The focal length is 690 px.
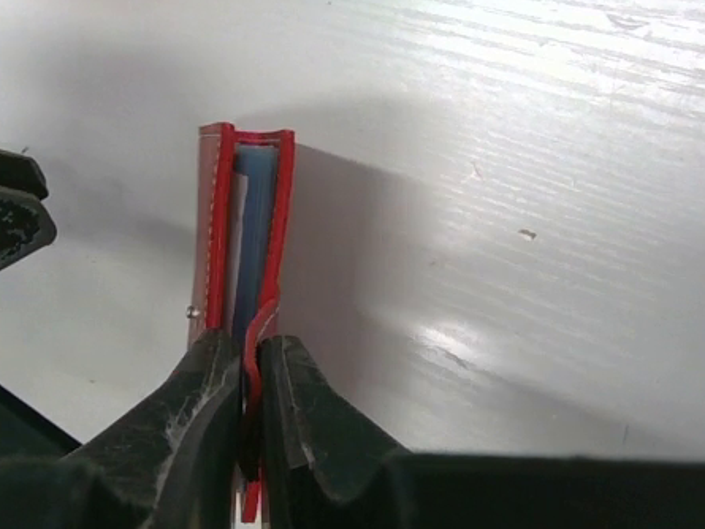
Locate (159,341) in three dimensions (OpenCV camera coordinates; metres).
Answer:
(-0.075, 0.030, 0.257)

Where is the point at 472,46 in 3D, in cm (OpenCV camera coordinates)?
(3.2, -6.0, 19.4)

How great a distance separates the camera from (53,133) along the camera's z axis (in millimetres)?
275

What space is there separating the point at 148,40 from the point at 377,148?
10.4cm

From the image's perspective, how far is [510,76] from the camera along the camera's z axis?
190 millimetres

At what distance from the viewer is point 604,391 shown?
18.6cm

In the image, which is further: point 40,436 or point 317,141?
point 40,436

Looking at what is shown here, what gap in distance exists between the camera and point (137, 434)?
8.4 centimetres

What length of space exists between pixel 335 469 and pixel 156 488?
0.80 inches

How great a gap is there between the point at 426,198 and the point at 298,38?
0.068 meters

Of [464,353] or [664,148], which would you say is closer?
[664,148]

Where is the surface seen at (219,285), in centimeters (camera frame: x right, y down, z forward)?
(-3.1, 0.5, 15.5)

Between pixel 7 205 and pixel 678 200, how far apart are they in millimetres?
168

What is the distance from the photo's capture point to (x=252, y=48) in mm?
226

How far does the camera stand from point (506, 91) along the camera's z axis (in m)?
0.191

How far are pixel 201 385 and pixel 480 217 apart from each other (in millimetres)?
113

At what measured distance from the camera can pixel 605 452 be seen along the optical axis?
0.186 meters

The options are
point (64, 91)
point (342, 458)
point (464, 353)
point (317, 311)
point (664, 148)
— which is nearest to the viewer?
point (342, 458)

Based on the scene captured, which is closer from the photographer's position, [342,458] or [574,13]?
[342,458]

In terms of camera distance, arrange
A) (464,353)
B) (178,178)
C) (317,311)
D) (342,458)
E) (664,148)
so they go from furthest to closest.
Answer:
(178,178), (317,311), (464,353), (664,148), (342,458)

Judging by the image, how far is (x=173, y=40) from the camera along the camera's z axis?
0.242m

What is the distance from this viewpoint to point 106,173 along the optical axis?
26.2 centimetres

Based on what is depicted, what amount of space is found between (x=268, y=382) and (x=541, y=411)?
0.103 metres
